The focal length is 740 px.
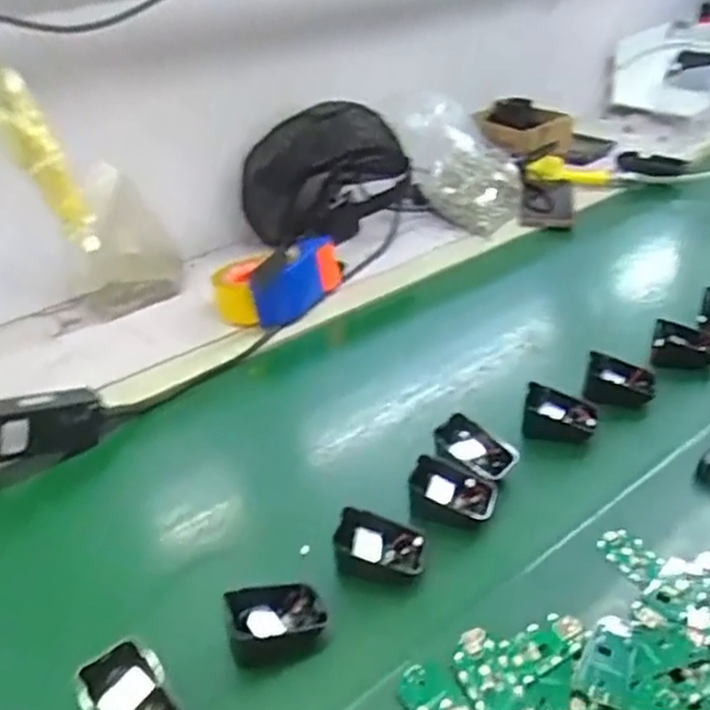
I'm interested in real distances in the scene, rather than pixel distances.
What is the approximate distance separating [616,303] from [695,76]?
0.53m

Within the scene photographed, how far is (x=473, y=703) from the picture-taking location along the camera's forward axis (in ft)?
1.50

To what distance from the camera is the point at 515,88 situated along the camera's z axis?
1852mm

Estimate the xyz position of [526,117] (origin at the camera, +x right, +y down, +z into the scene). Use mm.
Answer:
(316, -436, 1365)

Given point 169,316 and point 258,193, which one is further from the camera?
point 258,193

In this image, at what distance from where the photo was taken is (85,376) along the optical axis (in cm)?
88.0

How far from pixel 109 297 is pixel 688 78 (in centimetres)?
122.2

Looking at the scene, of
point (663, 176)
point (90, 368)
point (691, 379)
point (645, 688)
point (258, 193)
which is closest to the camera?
point (645, 688)

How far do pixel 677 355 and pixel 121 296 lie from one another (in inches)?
25.62

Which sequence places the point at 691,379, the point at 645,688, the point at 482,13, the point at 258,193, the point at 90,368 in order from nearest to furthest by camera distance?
the point at 645,688, the point at 691,379, the point at 90,368, the point at 258,193, the point at 482,13

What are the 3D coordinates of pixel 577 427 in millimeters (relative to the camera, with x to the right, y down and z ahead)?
(198, 65, 661)

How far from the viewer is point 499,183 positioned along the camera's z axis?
1.11 metres

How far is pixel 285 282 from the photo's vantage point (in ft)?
2.88

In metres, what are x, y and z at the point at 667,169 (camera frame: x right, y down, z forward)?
(0.510, -0.304, 1.217)

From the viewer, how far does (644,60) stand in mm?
1436

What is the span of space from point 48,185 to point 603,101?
1.50 meters

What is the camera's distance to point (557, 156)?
49.19 inches

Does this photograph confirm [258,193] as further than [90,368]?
Yes

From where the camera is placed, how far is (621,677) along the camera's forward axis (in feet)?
1.52

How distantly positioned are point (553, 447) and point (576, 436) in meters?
0.02

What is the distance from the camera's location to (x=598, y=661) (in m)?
0.47

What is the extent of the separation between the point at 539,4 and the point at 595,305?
0.64 m

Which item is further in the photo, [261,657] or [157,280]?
[157,280]
